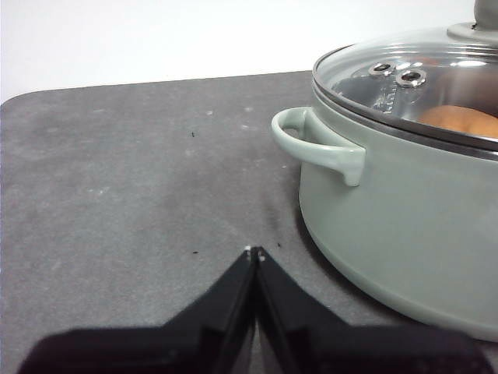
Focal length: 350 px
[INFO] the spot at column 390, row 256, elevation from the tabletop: 6.5 cm
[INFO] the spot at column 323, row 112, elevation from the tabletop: 12.8 cm
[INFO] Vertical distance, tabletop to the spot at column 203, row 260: 0.0 cm
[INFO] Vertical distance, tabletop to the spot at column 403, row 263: 6.4 cm
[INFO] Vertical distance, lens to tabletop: 21.4 cm
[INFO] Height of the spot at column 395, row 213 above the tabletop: 9.3 cm
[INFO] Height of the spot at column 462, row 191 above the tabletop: 11.8 cm
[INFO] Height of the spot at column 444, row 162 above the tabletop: 13.0 cm
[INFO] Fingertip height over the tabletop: 11.9 cm
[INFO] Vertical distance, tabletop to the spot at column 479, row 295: 6.2 cm
